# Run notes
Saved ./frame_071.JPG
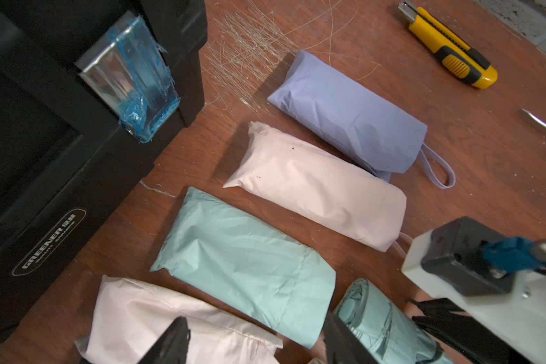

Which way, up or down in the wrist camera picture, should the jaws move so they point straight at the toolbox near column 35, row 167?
Up
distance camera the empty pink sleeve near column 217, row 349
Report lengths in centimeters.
About 18.8 centimetres
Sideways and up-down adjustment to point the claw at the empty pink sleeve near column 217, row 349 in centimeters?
Left: 3.5 centimetres and down: 10.5 centimetres
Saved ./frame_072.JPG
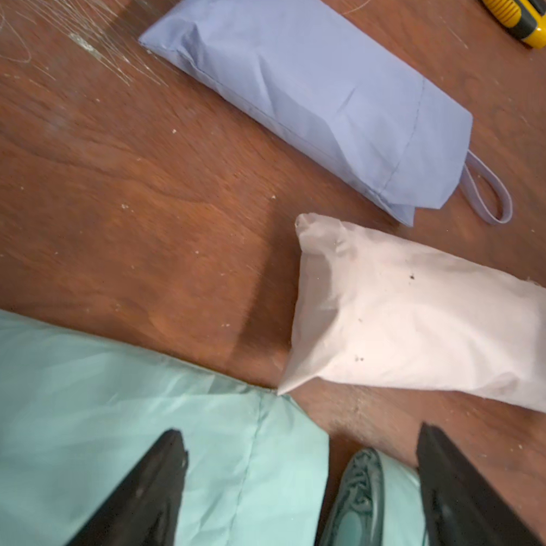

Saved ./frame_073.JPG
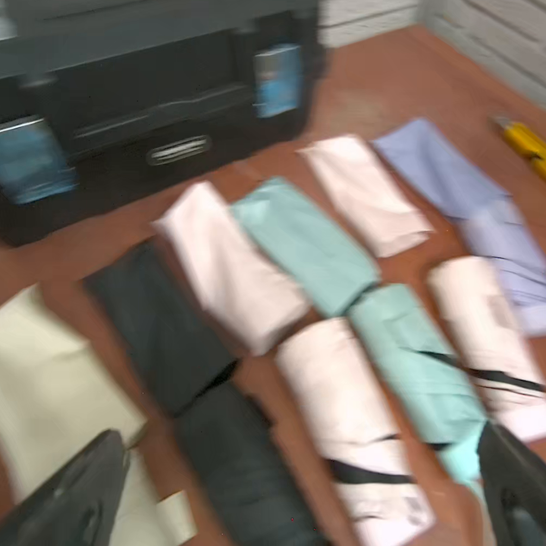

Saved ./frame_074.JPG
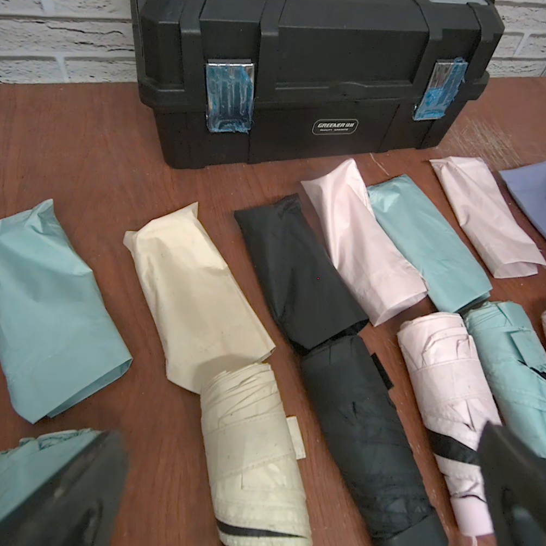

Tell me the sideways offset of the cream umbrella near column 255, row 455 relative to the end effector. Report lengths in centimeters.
Left: 3.4 centimetres
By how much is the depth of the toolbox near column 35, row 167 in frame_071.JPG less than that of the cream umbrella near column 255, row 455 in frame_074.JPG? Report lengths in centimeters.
12.3 centimetres
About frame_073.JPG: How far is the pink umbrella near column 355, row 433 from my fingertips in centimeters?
About 20.7 centimetres
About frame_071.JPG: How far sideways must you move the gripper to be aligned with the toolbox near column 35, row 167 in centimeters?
Left: 12.9 centimetres
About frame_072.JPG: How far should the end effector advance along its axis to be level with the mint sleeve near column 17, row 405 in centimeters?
About 2.9 centimetres
